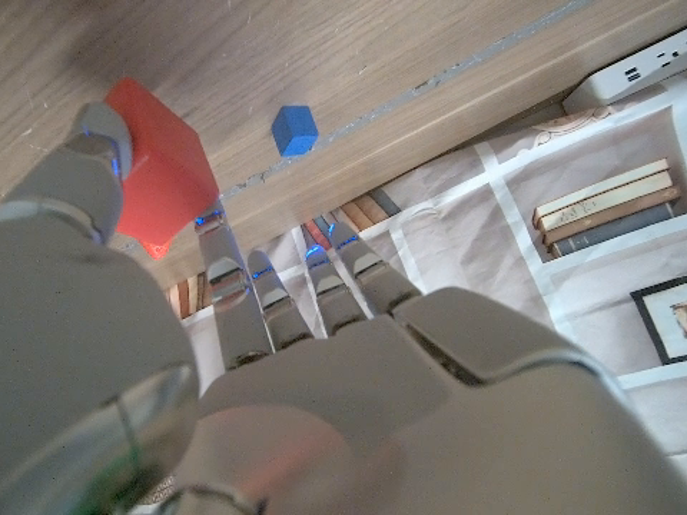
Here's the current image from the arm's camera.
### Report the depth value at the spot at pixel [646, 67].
Looks like 47 centimetres.

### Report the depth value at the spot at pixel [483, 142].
Looks like 53 centimetres.

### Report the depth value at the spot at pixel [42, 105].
Looks like 14 centimetres.

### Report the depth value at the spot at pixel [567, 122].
Looks like 49 centimetres.

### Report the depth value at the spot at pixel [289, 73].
Looks like 21 centimetres.

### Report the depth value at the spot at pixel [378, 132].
Looks like 36 centimetres.

